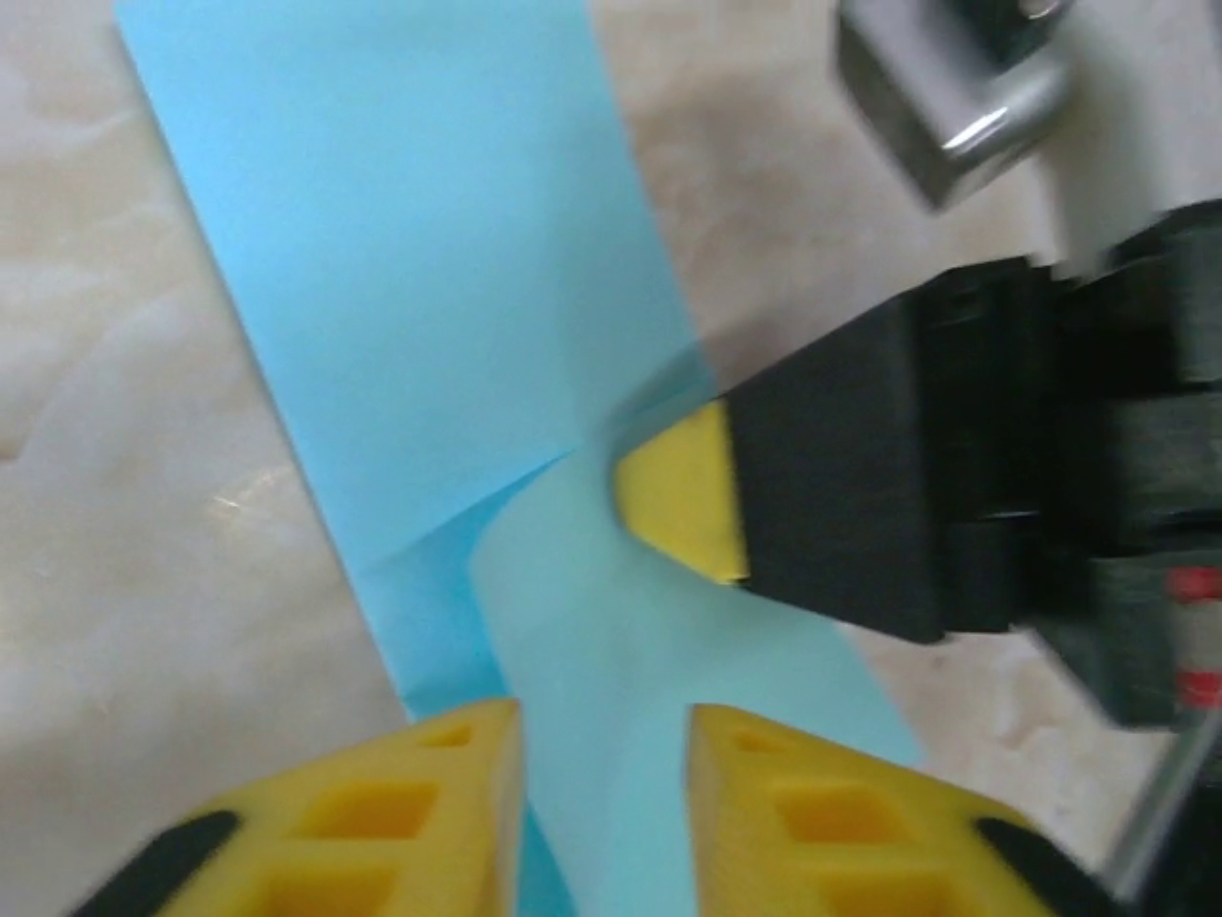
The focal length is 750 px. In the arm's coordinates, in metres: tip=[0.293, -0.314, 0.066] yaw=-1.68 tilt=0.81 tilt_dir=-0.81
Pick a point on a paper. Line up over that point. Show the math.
Paper: pixel (411, 287)
Going straight down, the gripper lands at: (432, 678)
Gap right in the picture ≈ -0.008 m
Gap up in the picture ≈ 0.075 m
Picture right, in the arm's axes = (cos(yaw), sin(yaw)) = (cos(-1.68), sin(-1.68)) = (-0.109, -0.994)
Picture up, in the arm's axes = (-sin(yaw), cos(yaw)) = (0.994, -0.109)
Move = gap right × picture right + gap up × picture up = -0.008 × (-0.109, -0.994) + 0.075 × (0.994, -0.109) = (0.075, 0.000) m
New position = tip + move = (0.293, -0.314) + (0.075, 0.000) = (0.368, -0.314) m
Distance to move = √(0.075² + 0.000²) = 0.075 m
Lined up before the move (within 0.02 m)? 0.075 ≥ 0.02, so no
